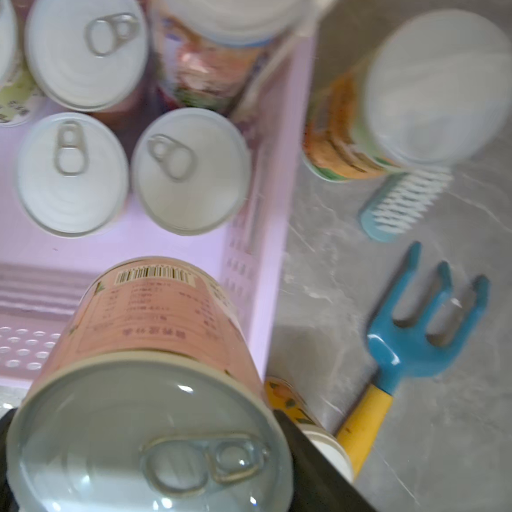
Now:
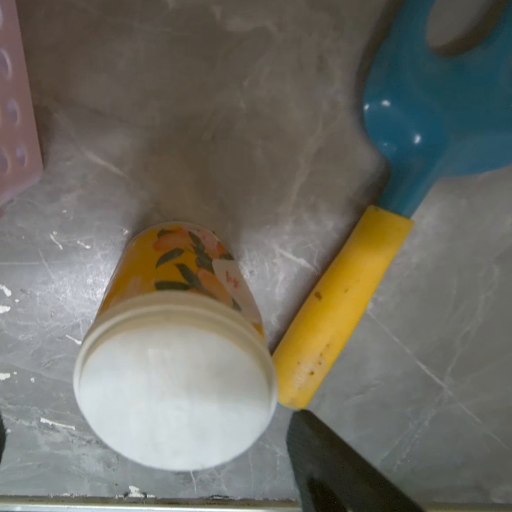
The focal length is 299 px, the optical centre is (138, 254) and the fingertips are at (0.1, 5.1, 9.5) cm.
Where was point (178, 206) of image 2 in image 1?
[275, 368]
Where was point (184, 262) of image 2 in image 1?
[300, 408]
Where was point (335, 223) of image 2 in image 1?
[354, 390]
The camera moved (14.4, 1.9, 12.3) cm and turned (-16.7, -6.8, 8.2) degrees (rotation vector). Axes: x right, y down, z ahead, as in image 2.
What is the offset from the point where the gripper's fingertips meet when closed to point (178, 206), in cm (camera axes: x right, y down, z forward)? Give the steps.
Same point in image 1: (275, 368)
Lens distortion: small
Corrected for the turn = (275, 368) rotated by (16.7, 6.8, -8.2) degrees = (320, 257)
Parallax in x = 320 - 178 = 142 px
Pixels from centre = 320 - 138 = 182 px
Depth = (focal length × move right - pixels from centre × move ahead) / parallax = (299 × 14.4 - 182 × 12.3) / 142 = (4305.6 - 2238.6) / 142 = 2067 / 142 = 14.6 cm
Right of the camera ≈ 2.0 cm
Down from the camera ≈ -2.2 cm
From the fingertips = (right, down, depth) - fingertips = (2.0, -2.2, 14.6) - (0.1, 5.1, 9.5) = (1.9, -7.3, 5.1) cm
Would the fingertips close on that exact spot? no
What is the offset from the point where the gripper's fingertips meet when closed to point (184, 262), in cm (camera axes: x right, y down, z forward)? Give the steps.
Same point in image 1: (300, 408)
Lens distortion: small
Corrected for the turn = (300, 408) rotated by (16.7, 6.8, -8.2) degrees = (346, 291)
Parallax in x = 346 - 184 = 162 px
Pixels from centre = 346 - 138 = 208 px
Depth = (focal length × move right - pixels from centre × move ahead) / parallax = (299 × 14.4 - 208 × 12.3) / 162 = (4305.6 - 2558.4) / 162 = 1747.2 / 162 = 10.8 cm
Right of the camera = (x - centre x) × depth / focal length = (184 - 138) × 10.8 / 299 = 1.7 cm
Down from the camera = (y - centre y) × depth / focal length = (262 - 254) × 10.8 / 299 = 0.3 cm
From the fingertips = (right, down, depth) - fingertips = (1.7, 0.3, 10.8) - (0.1, 5.1, 9.5) = (1.6, -4.8, 1.3) cm
Would the fingertips close on that exact spot? no
